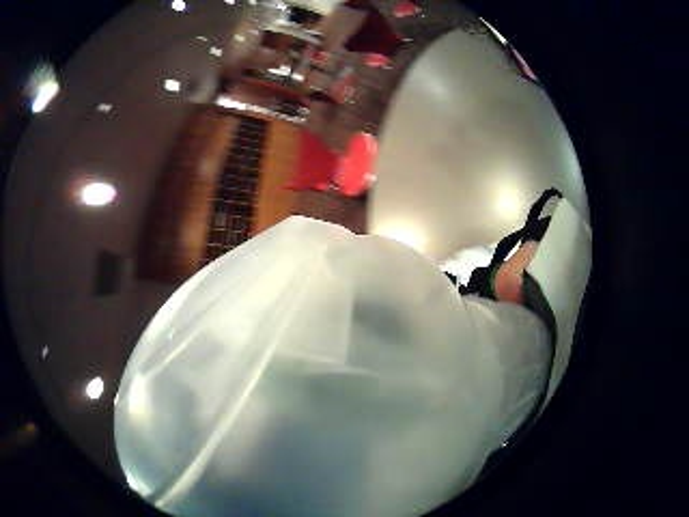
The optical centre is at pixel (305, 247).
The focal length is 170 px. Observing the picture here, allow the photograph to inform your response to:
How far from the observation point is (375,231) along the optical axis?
402 millimetres

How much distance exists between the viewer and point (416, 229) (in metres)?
0.293

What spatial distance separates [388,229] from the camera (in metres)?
0.363

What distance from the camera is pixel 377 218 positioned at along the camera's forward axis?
0.400m

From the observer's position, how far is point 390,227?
0.357m

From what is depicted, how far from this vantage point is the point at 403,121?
31.3 cm

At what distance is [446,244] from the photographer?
23.1 cm

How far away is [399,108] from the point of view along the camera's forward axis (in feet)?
1.048

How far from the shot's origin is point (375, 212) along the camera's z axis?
0.410m
